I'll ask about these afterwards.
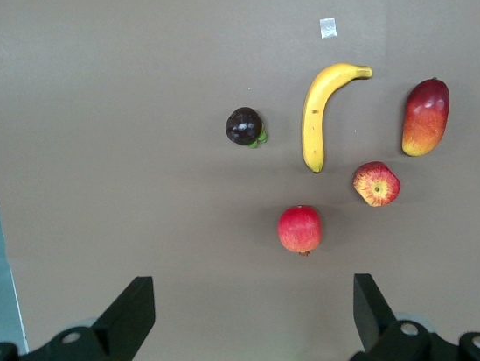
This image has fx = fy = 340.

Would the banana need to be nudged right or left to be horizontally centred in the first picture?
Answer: left
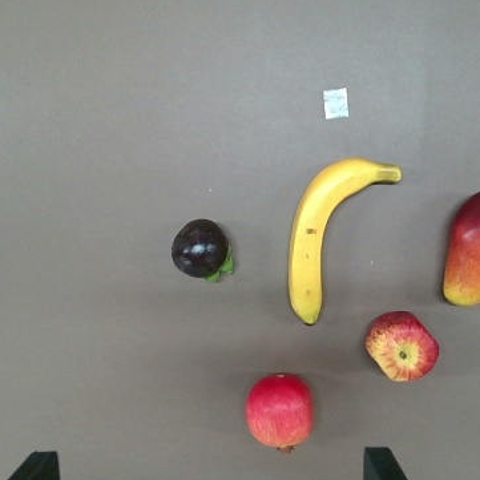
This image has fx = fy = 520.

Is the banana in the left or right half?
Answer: right
